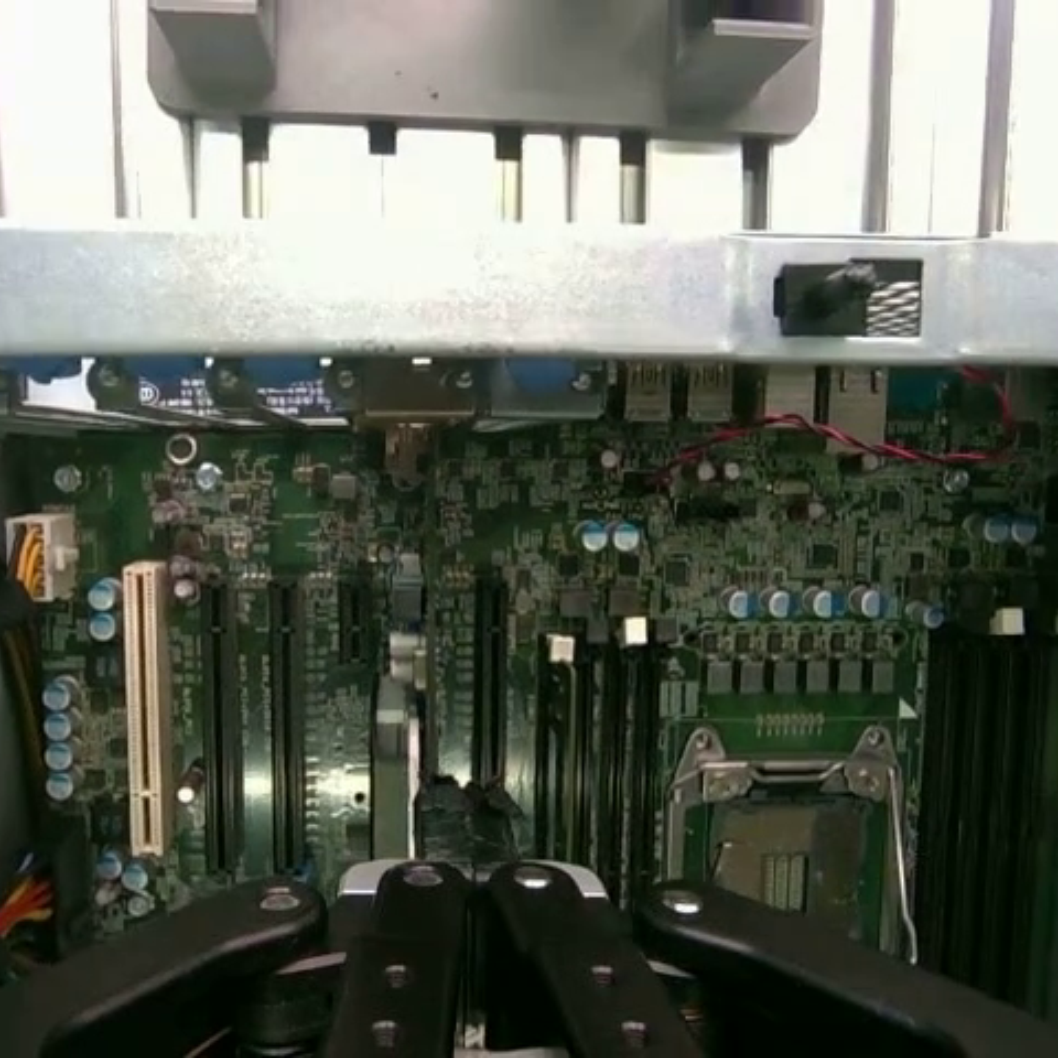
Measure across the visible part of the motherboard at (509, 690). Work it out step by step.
Physical span ≈ 27.3 cm
Edge pixels: (44, 724), (928, 660)
Span in pixels = √((928 - 44)² + (724 - 660)²) = 886 px
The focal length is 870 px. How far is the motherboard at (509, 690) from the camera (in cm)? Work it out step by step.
Distance = focal length · physical span / span in pixels = 870 · 27.3 / 886 = 26.8 cm
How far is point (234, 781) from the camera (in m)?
0.265
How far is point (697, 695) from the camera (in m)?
0.270
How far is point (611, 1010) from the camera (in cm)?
7.7
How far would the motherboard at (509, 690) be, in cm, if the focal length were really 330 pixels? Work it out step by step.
Distance = focal length · physical span / span in pixels = 330 · 27.3 / 886 = 10.2 cm
